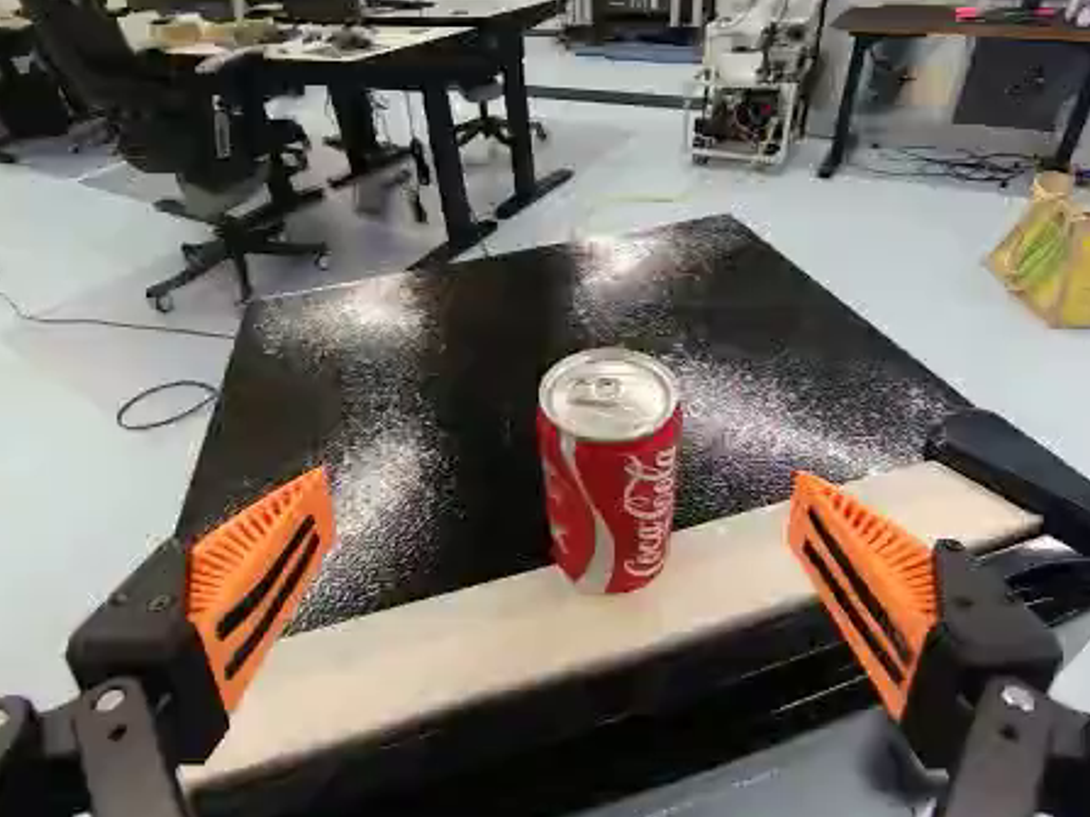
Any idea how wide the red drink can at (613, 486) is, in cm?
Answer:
5.4 cm
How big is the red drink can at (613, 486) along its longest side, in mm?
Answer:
113 mm
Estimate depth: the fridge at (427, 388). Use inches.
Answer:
16.2 in
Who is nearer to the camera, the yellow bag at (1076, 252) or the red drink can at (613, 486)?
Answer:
The red drink can
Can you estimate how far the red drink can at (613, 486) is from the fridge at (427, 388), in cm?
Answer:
21.9 cm
